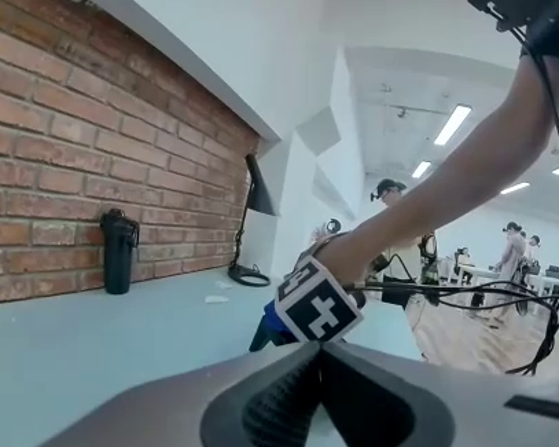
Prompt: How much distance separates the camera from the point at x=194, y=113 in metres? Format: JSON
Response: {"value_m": 0.681}

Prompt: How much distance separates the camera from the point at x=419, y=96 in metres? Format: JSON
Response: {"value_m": 2.266}

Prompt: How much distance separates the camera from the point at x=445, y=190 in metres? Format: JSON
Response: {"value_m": 0.194}

